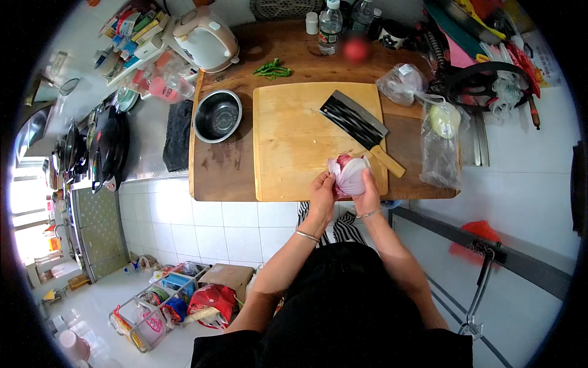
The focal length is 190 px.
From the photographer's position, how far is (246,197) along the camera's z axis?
21.44 inches

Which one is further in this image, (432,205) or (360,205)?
(432,205)

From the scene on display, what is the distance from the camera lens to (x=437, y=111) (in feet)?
1.43

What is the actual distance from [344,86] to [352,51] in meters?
0.18

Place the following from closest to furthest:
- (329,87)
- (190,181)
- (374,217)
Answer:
1. (374,217)
2. (329,87)
3. (190,181)

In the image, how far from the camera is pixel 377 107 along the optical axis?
479 millimetres

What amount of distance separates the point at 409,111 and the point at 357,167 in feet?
1.08

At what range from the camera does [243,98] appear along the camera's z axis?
1.744 feet

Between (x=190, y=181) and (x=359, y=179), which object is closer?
(x=359, y=179)

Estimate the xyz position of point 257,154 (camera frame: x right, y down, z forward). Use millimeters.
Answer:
(-118, -94, 513)

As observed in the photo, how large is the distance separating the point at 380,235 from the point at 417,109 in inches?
17.57

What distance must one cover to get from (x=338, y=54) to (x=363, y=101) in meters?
0.21

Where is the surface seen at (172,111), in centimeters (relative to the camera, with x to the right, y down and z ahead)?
(-50.3, -30.3, 57.1)

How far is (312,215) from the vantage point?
383mm

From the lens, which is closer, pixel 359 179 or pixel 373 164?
pixel 359 179

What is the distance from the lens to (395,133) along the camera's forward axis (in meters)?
0.52

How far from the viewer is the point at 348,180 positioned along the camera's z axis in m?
0.39

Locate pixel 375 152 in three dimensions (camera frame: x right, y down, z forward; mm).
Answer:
(208, -100, 482)

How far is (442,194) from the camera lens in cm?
52.4

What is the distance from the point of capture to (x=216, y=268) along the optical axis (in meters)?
1.26

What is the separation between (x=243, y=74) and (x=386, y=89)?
46.0 centimetres

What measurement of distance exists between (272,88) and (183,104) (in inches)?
14.18

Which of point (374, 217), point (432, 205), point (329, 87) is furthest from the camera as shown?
point (432, 205)
